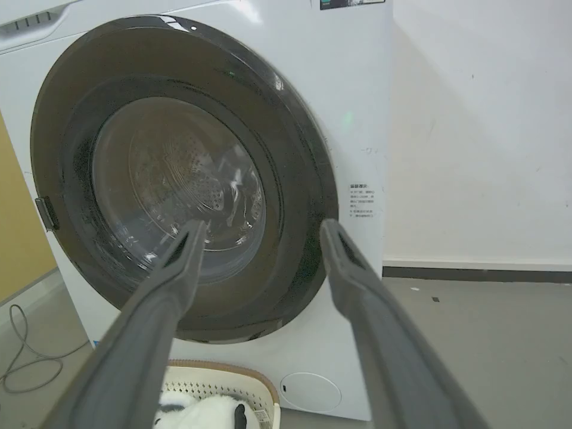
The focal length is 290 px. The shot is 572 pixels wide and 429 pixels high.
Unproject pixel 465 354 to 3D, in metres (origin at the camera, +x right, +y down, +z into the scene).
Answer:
(0.419, 0.329, 0.712)

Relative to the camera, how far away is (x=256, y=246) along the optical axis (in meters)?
0.442

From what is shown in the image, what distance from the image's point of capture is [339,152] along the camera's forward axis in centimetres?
36.5

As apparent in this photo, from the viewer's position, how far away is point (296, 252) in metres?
0.393

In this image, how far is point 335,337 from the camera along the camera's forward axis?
1.579 feet

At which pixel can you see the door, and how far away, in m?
[180, 185], 0.471 m

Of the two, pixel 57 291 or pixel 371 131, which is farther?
pixel 57 291

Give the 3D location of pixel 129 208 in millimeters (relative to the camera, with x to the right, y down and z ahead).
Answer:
(-283, -10, 502)

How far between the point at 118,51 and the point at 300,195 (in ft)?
0.917

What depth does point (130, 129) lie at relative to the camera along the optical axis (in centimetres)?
42.0

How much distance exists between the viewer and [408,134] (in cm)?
80.1

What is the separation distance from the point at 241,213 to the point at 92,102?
0.866 ft

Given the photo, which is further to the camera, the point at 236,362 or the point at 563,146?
the point at 563,146

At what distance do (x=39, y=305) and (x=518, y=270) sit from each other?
5.262ft

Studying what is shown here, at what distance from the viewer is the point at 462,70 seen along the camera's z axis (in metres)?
0.724

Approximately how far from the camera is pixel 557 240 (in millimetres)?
852

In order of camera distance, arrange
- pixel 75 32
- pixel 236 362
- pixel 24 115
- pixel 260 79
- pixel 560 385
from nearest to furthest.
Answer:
pixel 260 79, pixel 75 32, pixel 24 115, pixel 236 362, pixel 560 385

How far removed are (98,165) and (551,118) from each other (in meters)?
1.003
